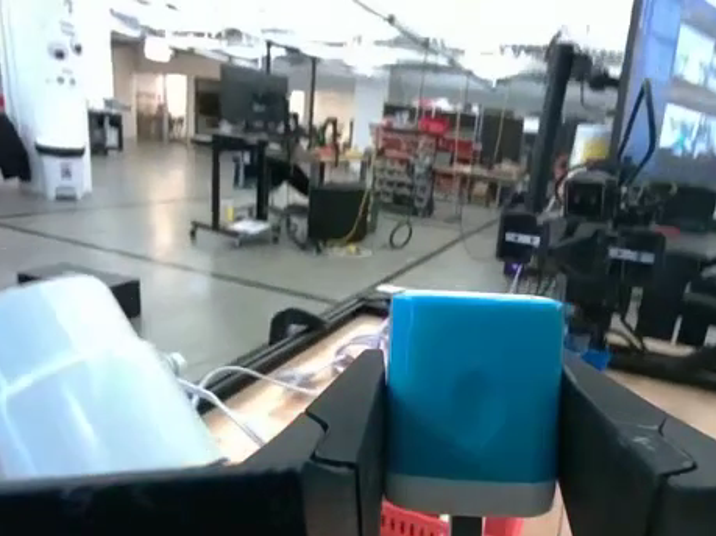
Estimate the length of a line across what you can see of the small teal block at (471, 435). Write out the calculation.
Real size ≈ 3.8 cm
Edges: (468, 515), (477, 293)
Size in the image = sqrt((477 - 468)^2 + (515 - 293)^2) = 222 px
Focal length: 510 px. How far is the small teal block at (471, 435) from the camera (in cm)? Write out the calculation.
Distance from the camera = focal length * real size / size in the image = 510 * 3.8 / 222 = 8.7 cm
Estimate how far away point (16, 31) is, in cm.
422.9
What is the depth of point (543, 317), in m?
0.09
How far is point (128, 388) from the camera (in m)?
0.29
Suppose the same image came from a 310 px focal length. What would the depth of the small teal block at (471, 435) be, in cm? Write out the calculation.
Distance from the camera = focal length * real size / size in the image = 310 * 3.8 / 222 = 5.3 cm
